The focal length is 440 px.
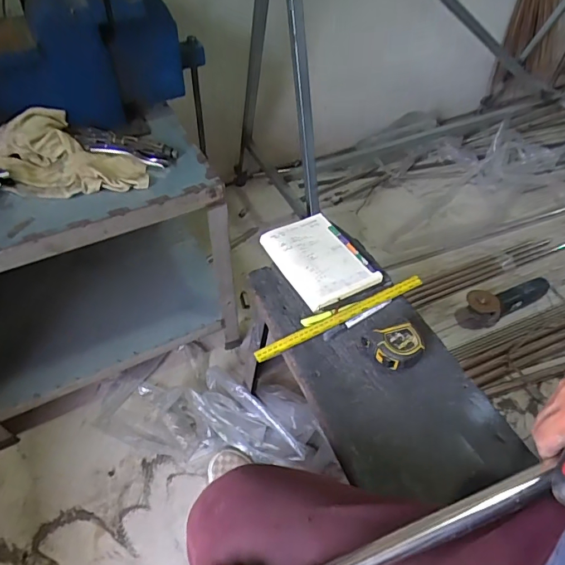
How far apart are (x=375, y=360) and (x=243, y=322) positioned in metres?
0.600

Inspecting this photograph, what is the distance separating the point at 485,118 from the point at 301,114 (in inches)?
27.53

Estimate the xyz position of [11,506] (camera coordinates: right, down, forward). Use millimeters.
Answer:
(-572, 473, 938)

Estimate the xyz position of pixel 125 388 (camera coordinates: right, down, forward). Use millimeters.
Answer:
(-392, 263, 1104)

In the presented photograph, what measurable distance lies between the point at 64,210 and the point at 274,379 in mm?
627

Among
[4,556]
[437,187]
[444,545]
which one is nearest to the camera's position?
[444,545]

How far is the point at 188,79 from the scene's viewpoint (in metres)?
0.911

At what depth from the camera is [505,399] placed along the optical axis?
109.1 cm

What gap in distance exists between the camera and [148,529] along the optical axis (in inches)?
36.45

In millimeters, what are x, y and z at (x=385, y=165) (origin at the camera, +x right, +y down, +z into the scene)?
(379, -432, 1637)

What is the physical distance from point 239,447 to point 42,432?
1.523 feet

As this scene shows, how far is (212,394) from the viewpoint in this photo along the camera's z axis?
1.042 metres

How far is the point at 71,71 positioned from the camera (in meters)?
0.749

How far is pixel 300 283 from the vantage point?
0.810m

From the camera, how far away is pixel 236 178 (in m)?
1.659

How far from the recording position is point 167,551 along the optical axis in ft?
2.971

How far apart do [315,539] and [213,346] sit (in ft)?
2.701

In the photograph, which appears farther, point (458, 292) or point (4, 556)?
point (458, 292)

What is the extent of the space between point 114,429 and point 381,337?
703 mm

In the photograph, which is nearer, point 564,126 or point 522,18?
point 522,18

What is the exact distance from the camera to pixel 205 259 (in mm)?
1248

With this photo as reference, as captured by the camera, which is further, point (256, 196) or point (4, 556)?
point (256, 196)

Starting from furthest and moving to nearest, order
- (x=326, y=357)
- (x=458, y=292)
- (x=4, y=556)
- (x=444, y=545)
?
(x=458, y=292) → (x=4, y=556) → (x=326, y=357) → (x=444, y=545)
